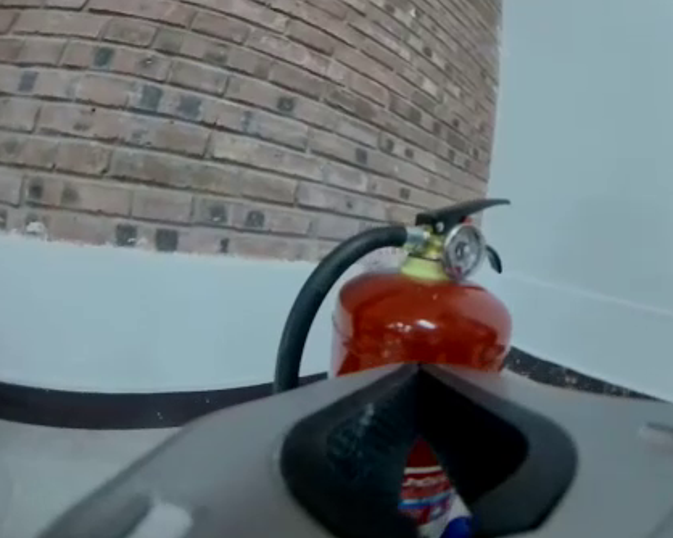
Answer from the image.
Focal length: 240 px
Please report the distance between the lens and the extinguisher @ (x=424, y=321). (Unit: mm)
Looks like 133mm.
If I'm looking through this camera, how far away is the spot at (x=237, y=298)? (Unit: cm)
I'd say 48.7cm.
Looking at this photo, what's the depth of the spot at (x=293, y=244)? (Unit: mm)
525mm.
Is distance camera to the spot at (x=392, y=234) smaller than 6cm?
no
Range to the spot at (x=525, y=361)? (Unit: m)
0.625m, roughly.
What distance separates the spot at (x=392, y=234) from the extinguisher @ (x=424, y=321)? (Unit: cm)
roughly 5.5cm
